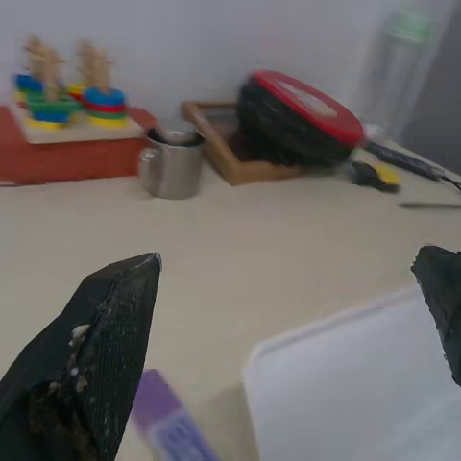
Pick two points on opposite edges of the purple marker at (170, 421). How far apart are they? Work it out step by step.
True size ≈ 2.7 cm
Endpoints: (145, 438), (186, 412)
Size in the image = sqrt((186 - 145)^2 + (438 - 412)^2) = 49 px
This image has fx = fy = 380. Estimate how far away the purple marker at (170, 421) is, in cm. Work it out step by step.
Depth = focal length * true size / size in the image = 380 * 2.7 / 49 = 20.9 cm
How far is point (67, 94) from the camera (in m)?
0.470
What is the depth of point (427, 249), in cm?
10.2
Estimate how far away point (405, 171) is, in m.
0.705
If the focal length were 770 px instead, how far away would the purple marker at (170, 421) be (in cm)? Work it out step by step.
Depth = focal length * true size / size in the image = 770 * 2.7 / 49 = 42.4 cm
